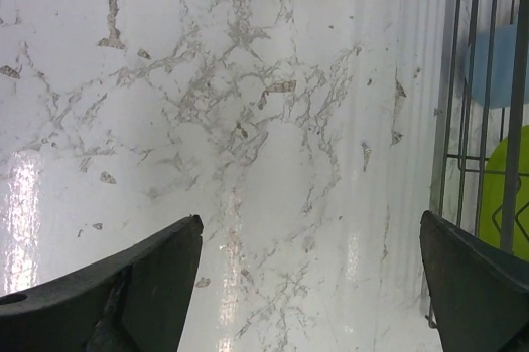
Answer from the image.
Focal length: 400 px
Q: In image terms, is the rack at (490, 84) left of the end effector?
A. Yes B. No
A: B
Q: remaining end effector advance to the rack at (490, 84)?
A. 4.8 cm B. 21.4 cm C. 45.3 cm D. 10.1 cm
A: B
